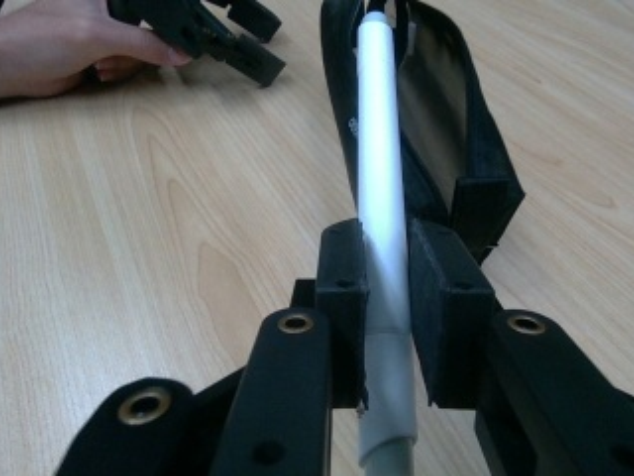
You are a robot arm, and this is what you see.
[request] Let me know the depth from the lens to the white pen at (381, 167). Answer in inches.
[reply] 5.6
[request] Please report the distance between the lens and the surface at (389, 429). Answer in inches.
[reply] 3.6
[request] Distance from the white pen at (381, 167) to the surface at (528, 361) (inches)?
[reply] 3.7
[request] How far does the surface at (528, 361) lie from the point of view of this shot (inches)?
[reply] 2.4
